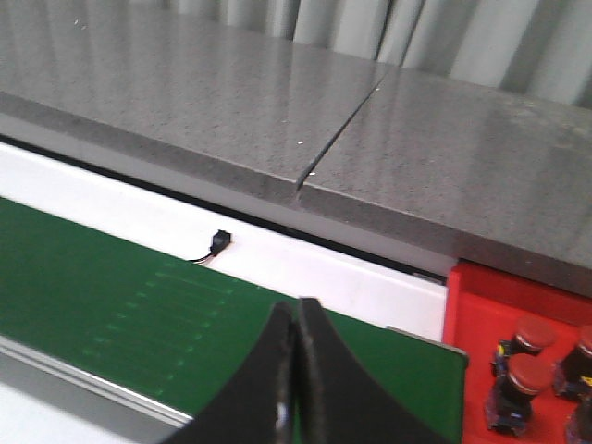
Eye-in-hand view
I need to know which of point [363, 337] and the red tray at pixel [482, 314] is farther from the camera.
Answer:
red tray at pixel [482, 314]
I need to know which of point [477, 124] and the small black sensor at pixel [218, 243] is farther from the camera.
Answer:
point [477, 124]
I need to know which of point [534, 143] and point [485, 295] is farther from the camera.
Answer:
point [534, 143]
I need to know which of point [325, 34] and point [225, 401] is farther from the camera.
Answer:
point [325, 34]
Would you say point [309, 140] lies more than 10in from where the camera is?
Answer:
Yes.
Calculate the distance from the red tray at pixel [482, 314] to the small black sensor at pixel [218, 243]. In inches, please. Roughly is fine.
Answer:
13
